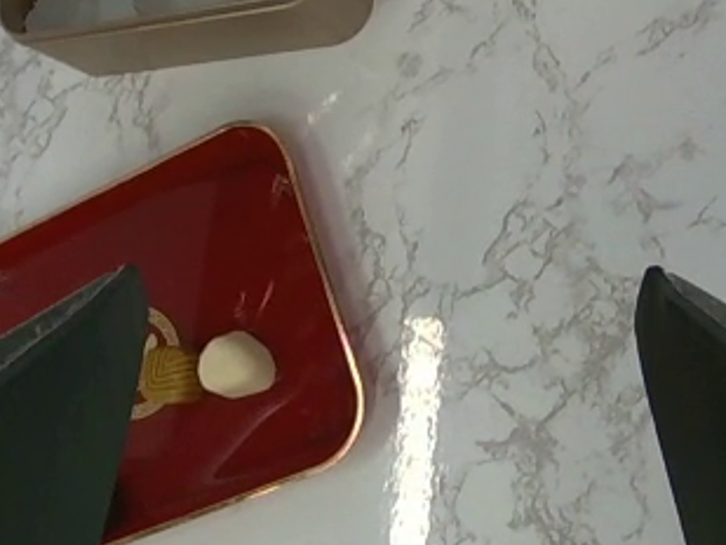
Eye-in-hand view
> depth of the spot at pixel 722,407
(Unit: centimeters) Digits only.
11.0
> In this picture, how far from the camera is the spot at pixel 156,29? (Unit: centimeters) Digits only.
42.9
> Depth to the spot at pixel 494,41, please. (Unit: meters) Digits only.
0.412
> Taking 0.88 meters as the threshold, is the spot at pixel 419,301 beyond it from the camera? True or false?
False
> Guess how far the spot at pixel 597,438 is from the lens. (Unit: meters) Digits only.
0.377
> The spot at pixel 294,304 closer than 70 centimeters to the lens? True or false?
True
